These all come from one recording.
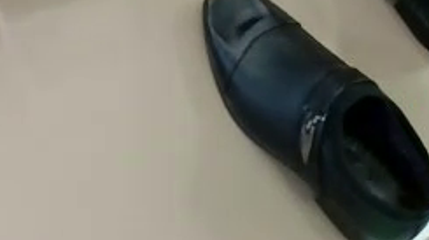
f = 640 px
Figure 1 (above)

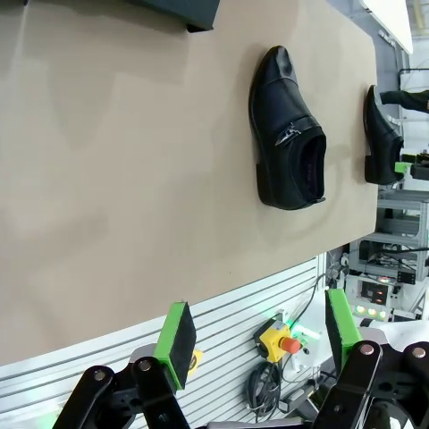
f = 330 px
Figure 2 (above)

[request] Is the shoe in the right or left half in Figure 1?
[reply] right
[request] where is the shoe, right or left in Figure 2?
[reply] right
